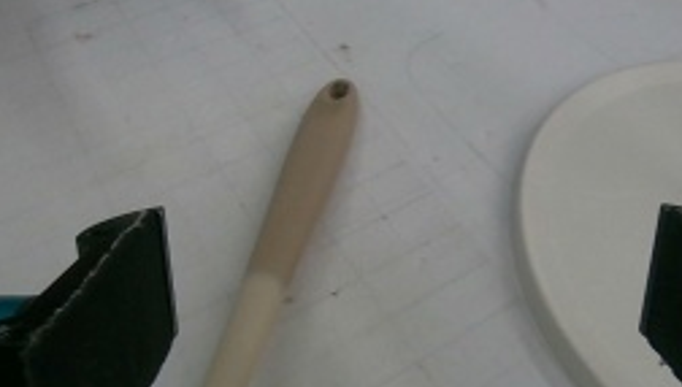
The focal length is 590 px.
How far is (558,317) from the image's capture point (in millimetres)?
207

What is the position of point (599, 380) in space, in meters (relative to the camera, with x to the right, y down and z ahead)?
(0.087, 0.063, 0.193)

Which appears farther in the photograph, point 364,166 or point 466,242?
point 364,166

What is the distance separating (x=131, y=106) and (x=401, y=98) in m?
0.130

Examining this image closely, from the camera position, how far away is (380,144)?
0.270 m

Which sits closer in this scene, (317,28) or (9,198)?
(9,198)

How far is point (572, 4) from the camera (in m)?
0.337

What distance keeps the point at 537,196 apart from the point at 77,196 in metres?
0.192

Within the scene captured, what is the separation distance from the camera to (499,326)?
217 mm

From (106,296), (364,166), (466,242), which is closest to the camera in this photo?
(106,296)

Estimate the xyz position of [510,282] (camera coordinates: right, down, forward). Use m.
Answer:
(0.066, 0.035, 0.228)

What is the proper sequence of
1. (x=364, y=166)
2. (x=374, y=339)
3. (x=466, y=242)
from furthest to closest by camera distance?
(x=364, y=166) → (x=466, y=242) → (x=374, y=339)

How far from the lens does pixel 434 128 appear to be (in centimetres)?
27.6

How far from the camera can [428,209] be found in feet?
0.814

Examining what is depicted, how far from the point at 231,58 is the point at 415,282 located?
0.155 meters

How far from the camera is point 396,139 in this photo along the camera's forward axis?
0.272 metres

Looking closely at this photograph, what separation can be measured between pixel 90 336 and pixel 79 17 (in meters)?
0.297

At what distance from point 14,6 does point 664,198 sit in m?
0.341

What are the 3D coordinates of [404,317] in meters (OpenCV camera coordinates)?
(0.024, 0.047, 0.218)

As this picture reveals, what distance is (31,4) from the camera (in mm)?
330

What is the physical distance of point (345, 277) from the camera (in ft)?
0.748

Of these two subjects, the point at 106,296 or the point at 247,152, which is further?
the point at 247,152

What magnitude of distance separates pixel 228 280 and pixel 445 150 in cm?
11.3
